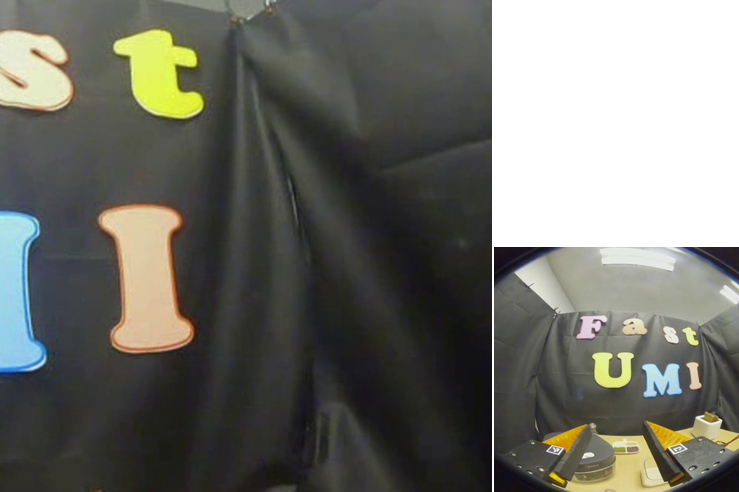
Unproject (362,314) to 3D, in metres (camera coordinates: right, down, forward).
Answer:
(0.228, 0.133, 0.964)

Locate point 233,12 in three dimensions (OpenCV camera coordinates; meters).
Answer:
(0.036, -0.797, 1.466)

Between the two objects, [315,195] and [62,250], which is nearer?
[62,250]

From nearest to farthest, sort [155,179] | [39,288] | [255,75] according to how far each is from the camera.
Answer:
[39,288] < [155,179] < [255,75]

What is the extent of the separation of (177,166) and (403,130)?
48.0 cm

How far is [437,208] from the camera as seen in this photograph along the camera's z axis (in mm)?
909

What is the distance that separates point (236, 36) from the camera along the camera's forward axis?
1368mm

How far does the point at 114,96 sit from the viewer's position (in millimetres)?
1049

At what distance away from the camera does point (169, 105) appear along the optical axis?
3.701 ft

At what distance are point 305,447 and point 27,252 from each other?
0.664 m

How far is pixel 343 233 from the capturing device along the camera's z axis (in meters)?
1.046

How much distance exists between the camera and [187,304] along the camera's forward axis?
38.16 inches

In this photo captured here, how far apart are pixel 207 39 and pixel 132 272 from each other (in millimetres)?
781

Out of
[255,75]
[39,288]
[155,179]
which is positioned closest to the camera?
[39,288]

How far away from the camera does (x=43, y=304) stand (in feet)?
2.663

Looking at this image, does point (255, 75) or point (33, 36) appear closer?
point (33, 36)

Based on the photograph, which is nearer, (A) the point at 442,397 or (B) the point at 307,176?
(A) the point at 442,397

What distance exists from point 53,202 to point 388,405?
2.399 ft

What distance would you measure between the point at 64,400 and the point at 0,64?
2.517 ft

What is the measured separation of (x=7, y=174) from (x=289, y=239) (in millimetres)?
581

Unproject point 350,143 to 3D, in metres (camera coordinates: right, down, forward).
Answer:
(0.235, -0.238, 1.075)

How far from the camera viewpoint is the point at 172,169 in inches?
41.46

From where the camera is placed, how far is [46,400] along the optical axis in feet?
2.510
